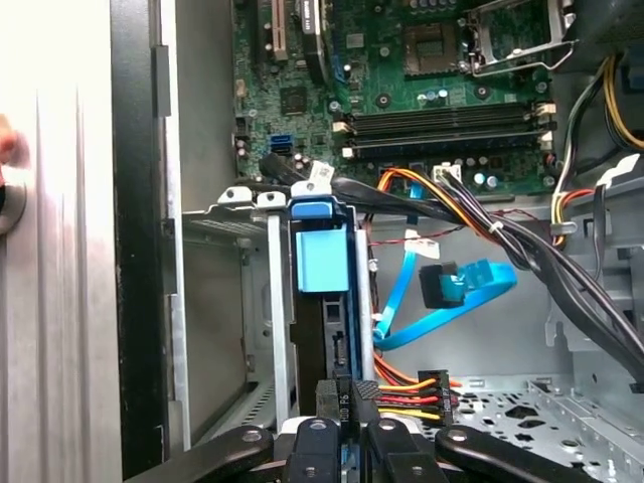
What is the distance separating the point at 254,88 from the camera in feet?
1.062

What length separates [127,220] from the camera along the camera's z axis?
0.539 ft

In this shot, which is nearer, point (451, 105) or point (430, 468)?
point (430, 468)

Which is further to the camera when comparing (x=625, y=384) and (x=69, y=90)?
(x=69, y=90)

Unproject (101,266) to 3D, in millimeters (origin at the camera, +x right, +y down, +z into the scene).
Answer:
(-195, 18, 353)

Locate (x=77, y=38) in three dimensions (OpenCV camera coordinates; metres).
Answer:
(-0.224, -0.192, 0.366)

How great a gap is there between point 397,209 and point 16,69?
38.2 centimetres

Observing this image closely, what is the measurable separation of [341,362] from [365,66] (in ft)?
0.789

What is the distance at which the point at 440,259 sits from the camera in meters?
0.319

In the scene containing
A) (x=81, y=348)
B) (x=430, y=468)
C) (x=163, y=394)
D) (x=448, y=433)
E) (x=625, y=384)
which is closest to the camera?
(x=430, y=468)

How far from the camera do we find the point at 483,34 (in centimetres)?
29.8

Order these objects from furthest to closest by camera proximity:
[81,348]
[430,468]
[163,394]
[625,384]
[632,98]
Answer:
[81,348]
[632,98]
[625,384]
[163,394]
[430,468]

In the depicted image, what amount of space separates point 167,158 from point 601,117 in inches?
12.19

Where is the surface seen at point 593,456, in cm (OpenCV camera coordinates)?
(13.8, 10.6, 19.9)

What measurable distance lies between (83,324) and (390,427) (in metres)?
0.333

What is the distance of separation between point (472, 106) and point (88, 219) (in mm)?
338

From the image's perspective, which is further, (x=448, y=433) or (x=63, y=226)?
(x=63, y=226)

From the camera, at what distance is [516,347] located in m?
0.311

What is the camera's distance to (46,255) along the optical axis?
359 mm

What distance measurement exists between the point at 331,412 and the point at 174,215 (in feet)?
0.332

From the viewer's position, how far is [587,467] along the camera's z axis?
0.626 ft

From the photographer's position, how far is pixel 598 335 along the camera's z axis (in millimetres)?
189

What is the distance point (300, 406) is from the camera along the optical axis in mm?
174
